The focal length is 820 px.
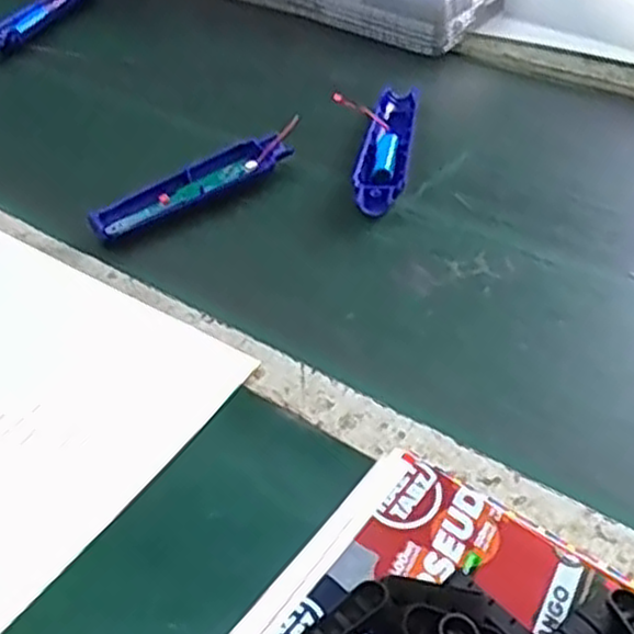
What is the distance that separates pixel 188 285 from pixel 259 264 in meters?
0.06

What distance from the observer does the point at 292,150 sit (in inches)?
26.90

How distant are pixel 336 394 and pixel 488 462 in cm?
10.1

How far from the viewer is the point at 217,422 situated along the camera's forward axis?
0.49 metres

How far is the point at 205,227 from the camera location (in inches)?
25.14

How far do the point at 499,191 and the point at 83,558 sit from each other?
420 mm

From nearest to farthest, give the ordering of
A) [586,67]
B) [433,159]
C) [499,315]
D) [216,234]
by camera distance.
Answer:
[499,315]
[216,234]
[433,159]
[586,67]

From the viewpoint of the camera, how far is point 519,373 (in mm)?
530

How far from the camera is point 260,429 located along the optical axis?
488 millimetres

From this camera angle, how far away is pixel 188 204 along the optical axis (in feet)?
2.14

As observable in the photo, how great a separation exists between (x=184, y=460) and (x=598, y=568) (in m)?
0.23

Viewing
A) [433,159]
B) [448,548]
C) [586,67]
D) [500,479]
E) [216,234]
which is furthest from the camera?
[586,67]

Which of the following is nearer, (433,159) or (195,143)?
(433,159)

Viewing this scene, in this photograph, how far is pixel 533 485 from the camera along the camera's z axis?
45.5 cm

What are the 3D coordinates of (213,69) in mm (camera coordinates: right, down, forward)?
(-108, -255, 861)

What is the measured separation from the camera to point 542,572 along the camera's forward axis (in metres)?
0.40

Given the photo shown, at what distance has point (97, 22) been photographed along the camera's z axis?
937 millimetres

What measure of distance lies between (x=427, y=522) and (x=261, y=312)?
214 mm

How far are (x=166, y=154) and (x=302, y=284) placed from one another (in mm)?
306

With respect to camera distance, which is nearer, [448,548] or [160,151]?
[448,548]

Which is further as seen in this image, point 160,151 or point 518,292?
point 160,151

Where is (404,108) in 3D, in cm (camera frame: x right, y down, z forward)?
(7.5, -18.0, 73.1)

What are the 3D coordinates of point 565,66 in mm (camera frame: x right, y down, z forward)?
(229, -231, 794)
